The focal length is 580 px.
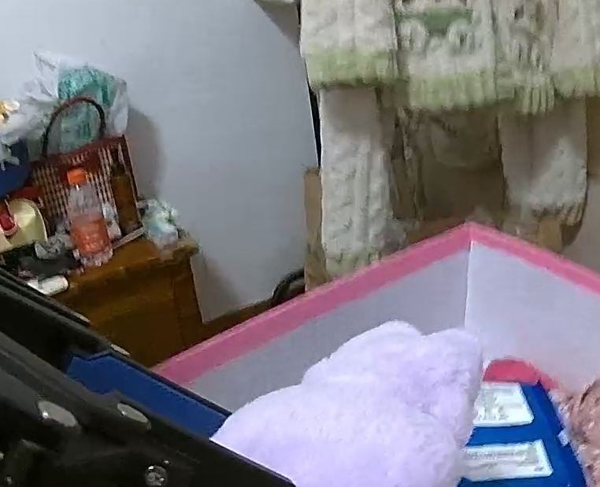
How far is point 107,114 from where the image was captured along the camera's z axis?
3.794 ft

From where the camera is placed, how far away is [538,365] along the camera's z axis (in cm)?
36.5

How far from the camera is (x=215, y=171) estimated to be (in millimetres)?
1441

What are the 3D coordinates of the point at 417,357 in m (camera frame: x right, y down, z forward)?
(0.032, 0.030, 0.154)

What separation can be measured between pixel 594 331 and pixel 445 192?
113.5 centimetres

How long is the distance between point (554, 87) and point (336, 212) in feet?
1.480

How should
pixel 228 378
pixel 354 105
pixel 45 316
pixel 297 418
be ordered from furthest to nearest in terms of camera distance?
1. pixel 354 105
2. pixel 228 378
3. pixel 45 316
4. pixel 297 418

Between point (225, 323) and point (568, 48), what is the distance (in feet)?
3.581

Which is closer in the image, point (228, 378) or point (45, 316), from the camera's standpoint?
point (45, 316)

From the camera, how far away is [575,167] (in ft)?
3.612

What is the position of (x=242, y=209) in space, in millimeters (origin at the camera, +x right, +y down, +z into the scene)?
(-148, -89, 1512)

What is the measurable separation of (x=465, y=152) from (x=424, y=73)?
516mm

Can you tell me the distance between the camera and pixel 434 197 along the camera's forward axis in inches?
57.16

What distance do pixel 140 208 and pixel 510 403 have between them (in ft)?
3.241

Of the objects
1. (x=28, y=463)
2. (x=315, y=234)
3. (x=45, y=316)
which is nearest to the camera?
(x=28, y=463)

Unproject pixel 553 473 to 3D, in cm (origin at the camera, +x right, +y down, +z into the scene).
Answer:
(13.4, 11.5, 27.0)

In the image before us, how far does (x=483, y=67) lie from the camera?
858 millimetres

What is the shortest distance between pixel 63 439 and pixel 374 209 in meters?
0.901

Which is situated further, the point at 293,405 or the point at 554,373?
the point at 554,373

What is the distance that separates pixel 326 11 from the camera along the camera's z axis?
2.585ft

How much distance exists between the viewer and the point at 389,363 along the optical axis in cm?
15.1

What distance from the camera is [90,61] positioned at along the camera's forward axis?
3.941 ft

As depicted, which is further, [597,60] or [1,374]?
[597,60]
